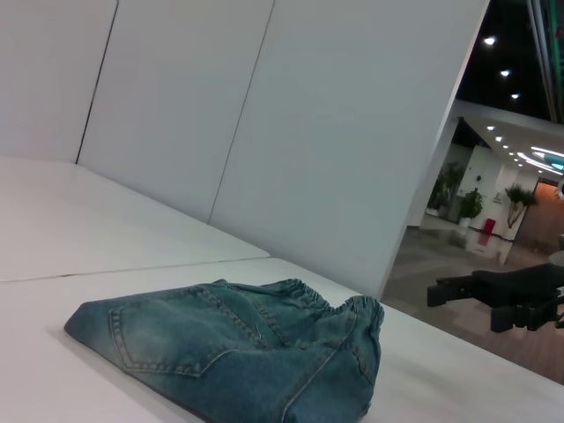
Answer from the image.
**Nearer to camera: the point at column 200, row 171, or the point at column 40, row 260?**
the point at column 40, row 260

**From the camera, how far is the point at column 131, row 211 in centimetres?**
99.7 centimetres

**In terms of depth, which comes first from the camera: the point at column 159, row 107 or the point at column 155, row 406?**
the point at column 155, row 406

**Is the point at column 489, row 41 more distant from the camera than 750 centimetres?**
no

